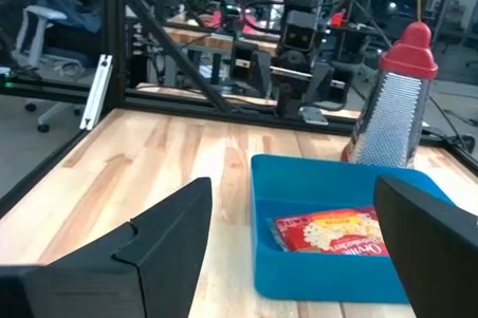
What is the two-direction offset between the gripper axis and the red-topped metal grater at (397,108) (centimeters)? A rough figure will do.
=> right by 18 centimeters; down by 8 centimeters
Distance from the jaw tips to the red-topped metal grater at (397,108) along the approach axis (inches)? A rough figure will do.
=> 16 inches
